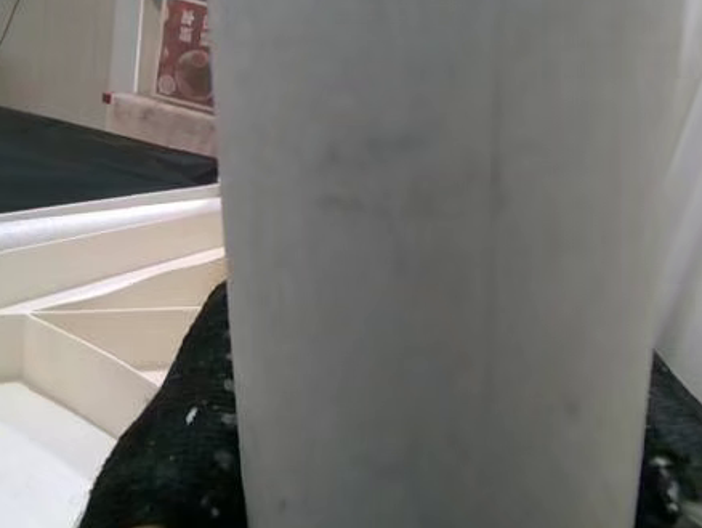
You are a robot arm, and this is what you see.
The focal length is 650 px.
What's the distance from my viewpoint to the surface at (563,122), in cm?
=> roughly 5.5 cm
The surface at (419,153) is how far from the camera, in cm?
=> roughly 5.4 cm
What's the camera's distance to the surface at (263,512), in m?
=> roughly 0.058 m
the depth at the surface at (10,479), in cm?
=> roughly 27.2 cm
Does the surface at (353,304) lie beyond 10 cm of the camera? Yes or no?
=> no
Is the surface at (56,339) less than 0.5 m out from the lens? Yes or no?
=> yes
